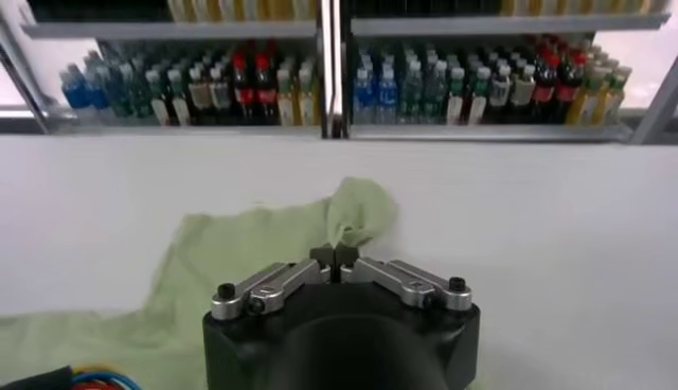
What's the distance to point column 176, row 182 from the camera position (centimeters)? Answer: It's about 29.6 centimeters away.
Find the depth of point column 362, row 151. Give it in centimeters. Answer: 32.8 centimeters or so.
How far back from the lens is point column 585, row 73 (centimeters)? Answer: Maybe 106.4 centimeters.
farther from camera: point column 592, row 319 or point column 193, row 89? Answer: It's point column 193, row 89.
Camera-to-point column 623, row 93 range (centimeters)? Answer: 108.4 centimeters, roughly.
